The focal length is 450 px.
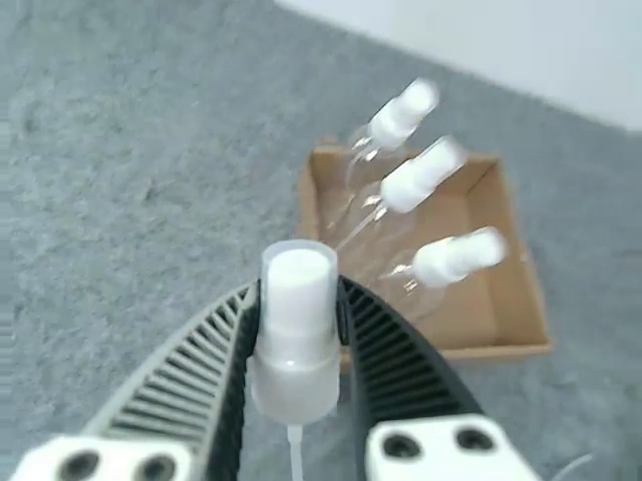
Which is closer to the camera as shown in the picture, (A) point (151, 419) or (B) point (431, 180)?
(A) point (151, 419)

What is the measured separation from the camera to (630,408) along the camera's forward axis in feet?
1.156

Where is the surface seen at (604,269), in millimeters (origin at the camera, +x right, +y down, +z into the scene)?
(256, 23, 410)

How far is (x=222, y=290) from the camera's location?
1.056 ft

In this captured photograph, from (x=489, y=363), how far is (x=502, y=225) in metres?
0.109

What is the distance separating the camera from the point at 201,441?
78 millimetres

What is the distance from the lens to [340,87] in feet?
1.441

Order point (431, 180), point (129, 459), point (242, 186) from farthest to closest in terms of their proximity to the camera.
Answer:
point (242, 186)
point (431, 180)
point (129, 459)

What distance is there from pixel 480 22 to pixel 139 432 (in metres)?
0.472

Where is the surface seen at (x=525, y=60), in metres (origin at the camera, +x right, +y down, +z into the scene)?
(0.208, -0.185, 0.461)

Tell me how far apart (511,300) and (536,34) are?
267mm

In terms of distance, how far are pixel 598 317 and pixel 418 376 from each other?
361mm

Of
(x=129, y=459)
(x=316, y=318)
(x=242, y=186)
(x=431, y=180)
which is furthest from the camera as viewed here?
(x=242, y=186)

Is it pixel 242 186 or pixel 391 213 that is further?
pixel 242 186

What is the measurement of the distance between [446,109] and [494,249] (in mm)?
291

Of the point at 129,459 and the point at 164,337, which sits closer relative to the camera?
the point at 129,459

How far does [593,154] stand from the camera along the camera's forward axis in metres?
0.477

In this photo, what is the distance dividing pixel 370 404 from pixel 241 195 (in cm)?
28.8

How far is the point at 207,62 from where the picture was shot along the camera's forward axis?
41.5cm

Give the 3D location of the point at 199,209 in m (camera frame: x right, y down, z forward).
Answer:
(-0.093, -0.026, 0.347)

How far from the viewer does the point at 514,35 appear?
441mm

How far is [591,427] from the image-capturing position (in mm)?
337

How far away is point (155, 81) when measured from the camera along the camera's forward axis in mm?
393
